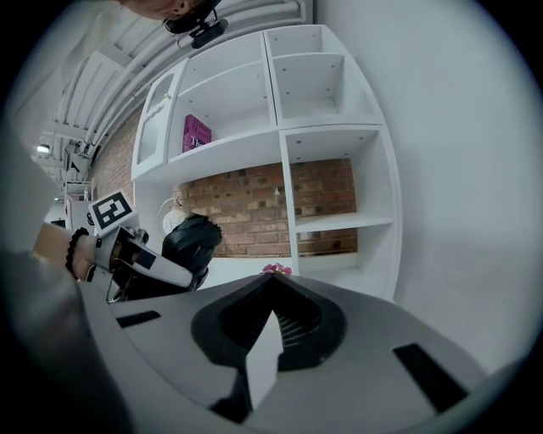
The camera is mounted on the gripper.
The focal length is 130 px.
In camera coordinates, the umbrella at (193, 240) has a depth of 0.18m.
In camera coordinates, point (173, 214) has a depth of 0.48m.
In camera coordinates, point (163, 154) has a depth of 0.35m.
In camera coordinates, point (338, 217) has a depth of 0.40m.
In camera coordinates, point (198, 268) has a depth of 0.18m.
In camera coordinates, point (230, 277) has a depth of 0.60m.
